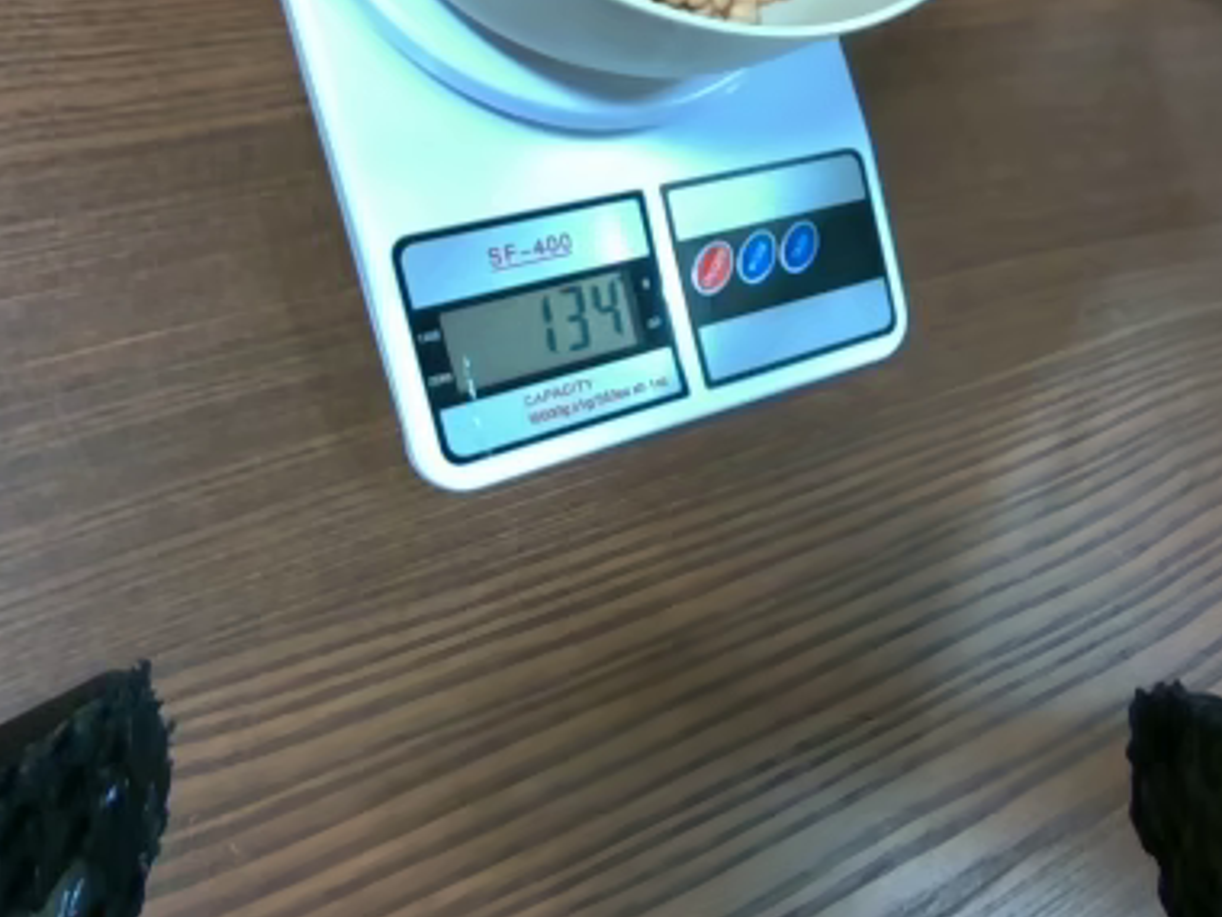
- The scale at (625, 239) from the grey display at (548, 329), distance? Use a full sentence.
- From the scale at (625, 239) to the grey display at (548, 329) it is 3.2 cm.
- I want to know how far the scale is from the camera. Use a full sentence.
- From where the picture was taken, the scale is about 27.0 cm away.
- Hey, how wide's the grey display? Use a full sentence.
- The breadth of the grey display is about 2.0 cm.
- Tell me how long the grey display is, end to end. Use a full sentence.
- In the real world, the longest dimension of the grey display is about 4.8 cm.
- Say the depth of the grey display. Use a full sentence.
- The range from the camera to the grey display is 26.0 cm.
